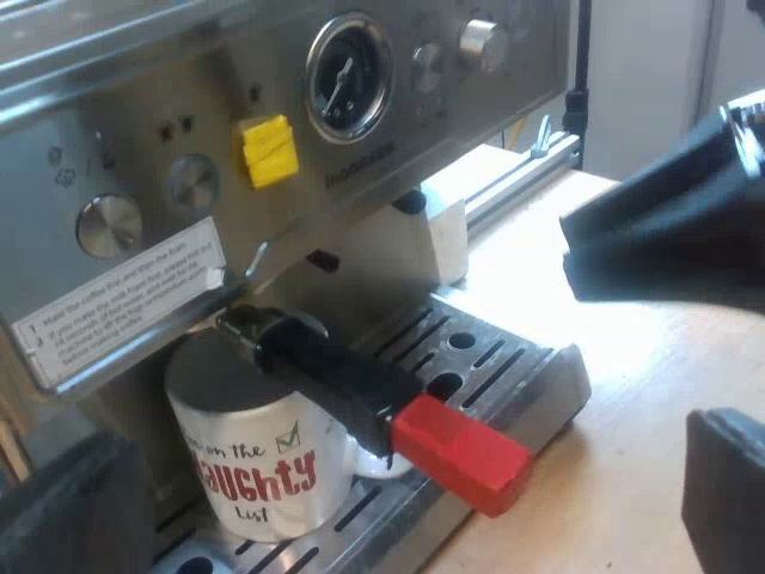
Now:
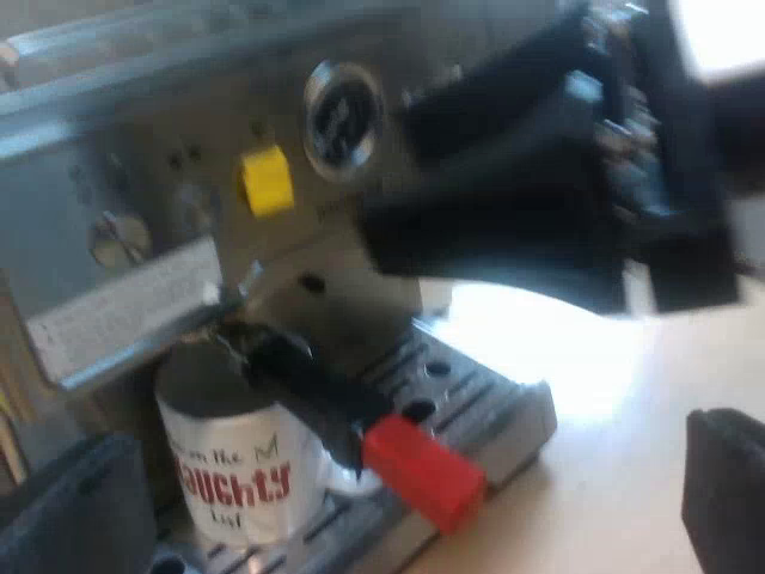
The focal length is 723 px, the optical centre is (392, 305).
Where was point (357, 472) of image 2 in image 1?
[388, 457]
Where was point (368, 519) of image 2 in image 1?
[401, 503]
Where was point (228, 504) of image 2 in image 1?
[253, 498]
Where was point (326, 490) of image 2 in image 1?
[354, 475]
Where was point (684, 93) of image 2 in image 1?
out of view
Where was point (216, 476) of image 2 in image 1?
[238, 471]
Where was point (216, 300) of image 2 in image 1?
[220, 284]
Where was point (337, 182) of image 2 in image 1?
[344, 146]
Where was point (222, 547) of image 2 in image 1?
[250, 542]
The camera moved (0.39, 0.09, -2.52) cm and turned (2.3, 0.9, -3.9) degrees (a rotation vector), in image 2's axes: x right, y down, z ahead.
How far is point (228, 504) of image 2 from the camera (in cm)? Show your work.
In image 1: (253, 498)
Lens distortion: small
Without the rotation = (253, 498) rotated by (-2.3, -0.9, 3.9) degrees = (226, 520)
Shift in y = 520 - 504 = 16 px
Pixels from centre = 520 - 305 = 215 px
Depth = (focal length * move down - pixels from centre * move ahead) / shift = (723 * 0.09 - 215 * (-2.52)) / 16 = (65.07 - (-541.8)) / 16 = 606.87 / 16 = 37.9 cm
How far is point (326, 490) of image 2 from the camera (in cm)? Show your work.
In image 1: (354, 475)
Lens distortion: small
Without the rotation = (354, 475) rotated by (-2.3, -0.9, 3.9) degrees = (330, 503)
Shift in y = 503 - 490 = 13 px
Pixels from centre = 503 - 305 = 198 px
Depth = (focal length * move down - pixels from centre * move ahead) / shift = (723 * 0.09 - 198 * (-2.52)) / 13 = (65.07 - (-498.96)) / 13 = 564.03 / 13 = 43.4 cm
